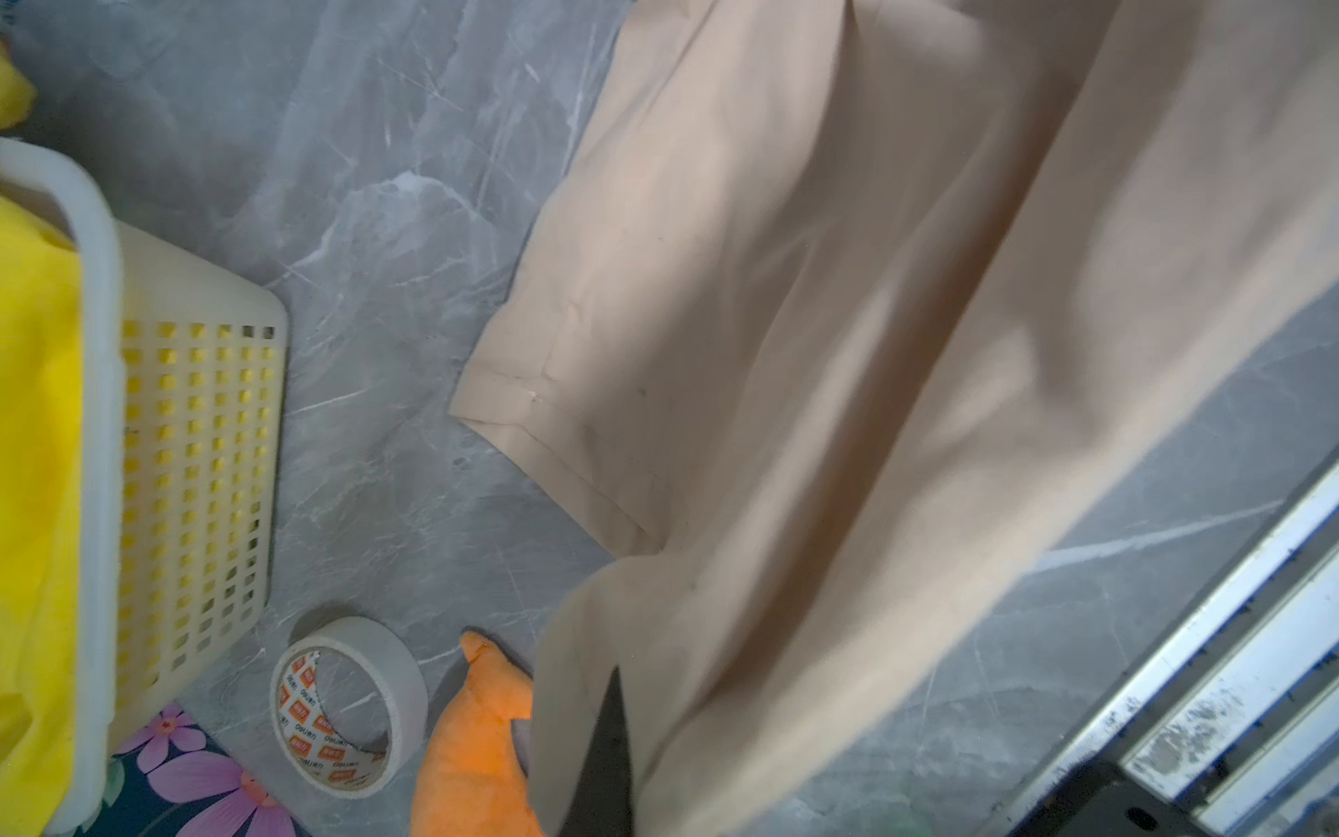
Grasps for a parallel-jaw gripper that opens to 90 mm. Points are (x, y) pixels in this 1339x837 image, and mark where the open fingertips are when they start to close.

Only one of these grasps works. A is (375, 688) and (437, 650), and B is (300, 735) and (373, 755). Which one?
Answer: A

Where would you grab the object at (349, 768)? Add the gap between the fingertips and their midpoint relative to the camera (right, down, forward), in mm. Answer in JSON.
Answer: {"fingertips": [[383, 732], [413, 779]], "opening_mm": 32, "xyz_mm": [-146, 186, 279]}

